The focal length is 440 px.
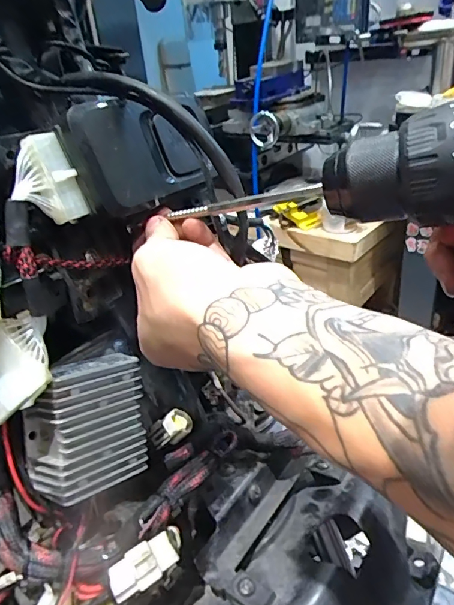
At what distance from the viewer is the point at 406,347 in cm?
14.1

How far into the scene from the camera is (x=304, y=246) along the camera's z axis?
1247mm

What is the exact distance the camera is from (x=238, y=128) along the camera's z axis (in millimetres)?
1327

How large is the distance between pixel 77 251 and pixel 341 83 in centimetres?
155.4

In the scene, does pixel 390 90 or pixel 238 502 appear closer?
pixel 238 502

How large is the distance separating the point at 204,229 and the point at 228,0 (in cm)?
157.3

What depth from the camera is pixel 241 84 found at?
47.41 inches

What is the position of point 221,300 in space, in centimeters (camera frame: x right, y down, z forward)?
(-0.2, -0.1, 17.7)

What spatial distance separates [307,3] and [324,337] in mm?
1742

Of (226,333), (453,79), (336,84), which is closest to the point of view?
(226,333)

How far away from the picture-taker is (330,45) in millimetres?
1283

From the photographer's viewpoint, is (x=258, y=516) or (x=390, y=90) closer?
(x=258, y=516)

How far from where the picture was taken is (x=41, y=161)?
229mm

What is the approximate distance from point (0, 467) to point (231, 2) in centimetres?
167.6

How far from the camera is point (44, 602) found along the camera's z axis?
0.863 feet

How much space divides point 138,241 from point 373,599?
0.912 feet

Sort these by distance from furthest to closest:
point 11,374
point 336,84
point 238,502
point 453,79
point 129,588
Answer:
point 336,84
point 453,79
point 238,502
point 129,588
point 11,374

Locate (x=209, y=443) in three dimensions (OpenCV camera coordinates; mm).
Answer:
(-13, 105, 333)

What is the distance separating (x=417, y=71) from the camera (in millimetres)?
1536

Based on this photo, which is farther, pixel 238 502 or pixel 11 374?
pixel 238 502

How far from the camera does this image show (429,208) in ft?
0.61

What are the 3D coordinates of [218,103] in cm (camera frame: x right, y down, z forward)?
(-2.8, -61.4, 134.1)

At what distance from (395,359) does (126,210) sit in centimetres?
17.5
